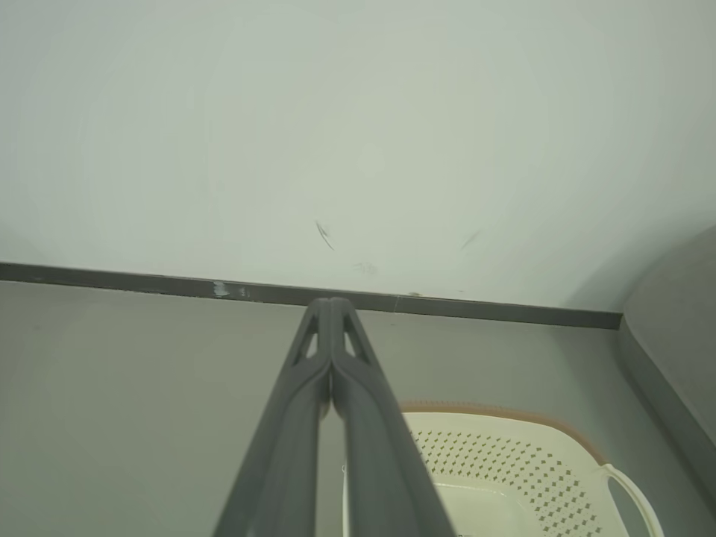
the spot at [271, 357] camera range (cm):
60.1
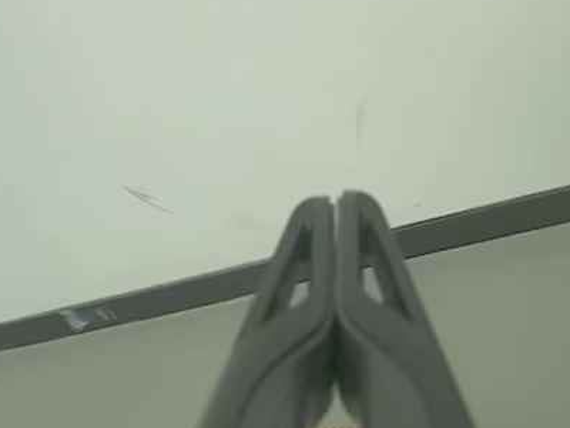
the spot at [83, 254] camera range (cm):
83.6
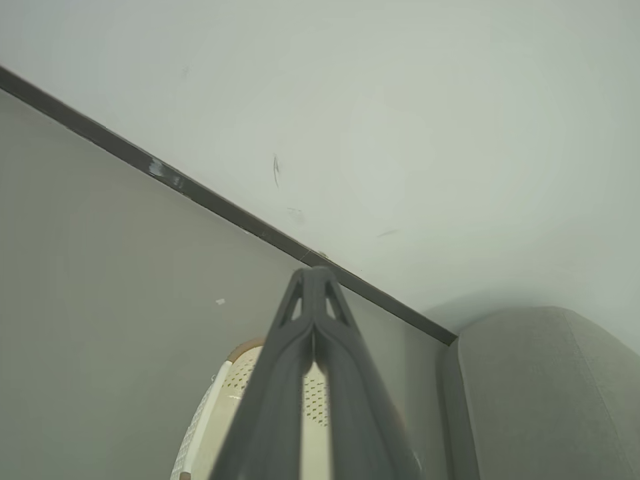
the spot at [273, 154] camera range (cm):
57.2
